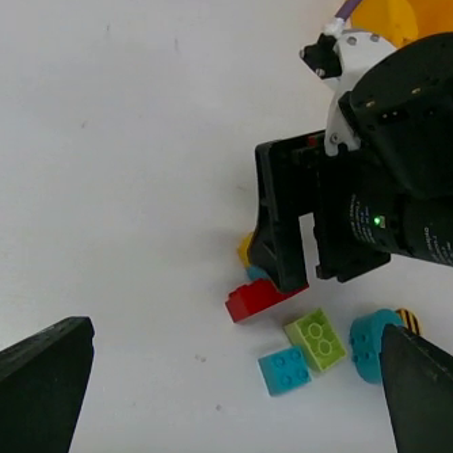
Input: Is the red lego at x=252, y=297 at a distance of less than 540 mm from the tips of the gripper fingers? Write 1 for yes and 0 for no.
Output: 1
